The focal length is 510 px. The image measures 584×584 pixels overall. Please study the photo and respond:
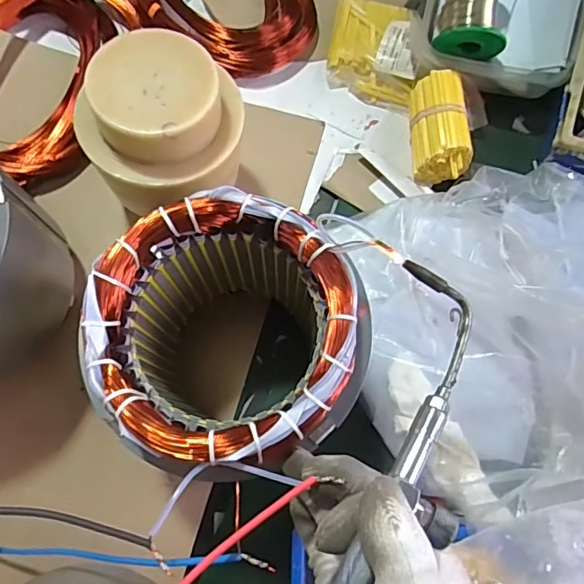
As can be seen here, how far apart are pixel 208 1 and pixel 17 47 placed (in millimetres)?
187

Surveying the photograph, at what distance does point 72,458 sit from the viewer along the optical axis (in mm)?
388

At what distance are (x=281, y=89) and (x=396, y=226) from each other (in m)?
0.180

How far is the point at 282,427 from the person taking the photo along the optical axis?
0.238m

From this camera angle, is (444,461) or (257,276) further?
(257,276)

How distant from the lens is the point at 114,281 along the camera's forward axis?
0.257 meters

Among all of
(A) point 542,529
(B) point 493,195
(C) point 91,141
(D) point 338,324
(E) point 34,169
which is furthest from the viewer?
(E) point 34,169

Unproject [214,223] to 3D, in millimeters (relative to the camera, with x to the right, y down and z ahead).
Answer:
(-43, -38, 281)

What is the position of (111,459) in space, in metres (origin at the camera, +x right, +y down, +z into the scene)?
(-0.136, 0.126, 0.386)

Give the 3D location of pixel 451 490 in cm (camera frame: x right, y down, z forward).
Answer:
(11.4, 14.1, 36.6)

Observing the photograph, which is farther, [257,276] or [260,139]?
[260,139]

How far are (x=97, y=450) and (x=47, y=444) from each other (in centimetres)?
3.9

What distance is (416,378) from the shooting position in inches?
14.79

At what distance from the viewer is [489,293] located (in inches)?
14.68

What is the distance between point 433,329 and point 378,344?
1.67 inches

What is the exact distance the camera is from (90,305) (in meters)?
0.251

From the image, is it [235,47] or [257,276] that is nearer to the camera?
[257,276]

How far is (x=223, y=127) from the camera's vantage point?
357mm

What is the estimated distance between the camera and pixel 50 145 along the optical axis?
451mm

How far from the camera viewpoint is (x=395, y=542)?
0.571ft

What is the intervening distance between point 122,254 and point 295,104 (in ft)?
0.912

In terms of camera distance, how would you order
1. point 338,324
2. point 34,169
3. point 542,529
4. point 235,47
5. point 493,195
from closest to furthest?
point 338,324, point 542,529, point 493,195, point 34,169, point 235,47

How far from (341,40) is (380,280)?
0.808ft
